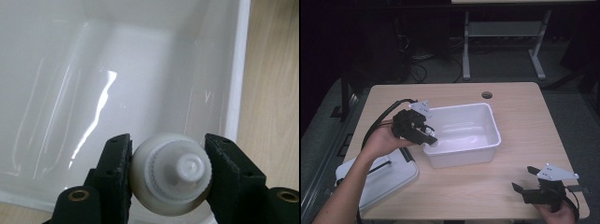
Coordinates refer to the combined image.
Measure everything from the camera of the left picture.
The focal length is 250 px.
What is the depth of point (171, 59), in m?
0.30
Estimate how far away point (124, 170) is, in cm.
8.5
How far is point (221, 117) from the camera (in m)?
0.15
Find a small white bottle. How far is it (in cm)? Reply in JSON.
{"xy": [170, 179], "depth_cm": 8.1}
